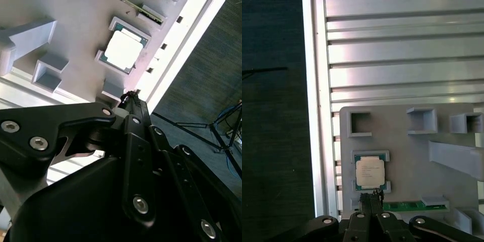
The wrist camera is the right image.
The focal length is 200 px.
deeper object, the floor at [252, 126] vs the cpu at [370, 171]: floor
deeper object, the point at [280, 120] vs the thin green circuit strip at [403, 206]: point at [280, 120]
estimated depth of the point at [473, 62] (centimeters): 33.7
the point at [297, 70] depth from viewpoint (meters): 1.168
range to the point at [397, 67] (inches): 13.1
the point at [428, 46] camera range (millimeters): 336
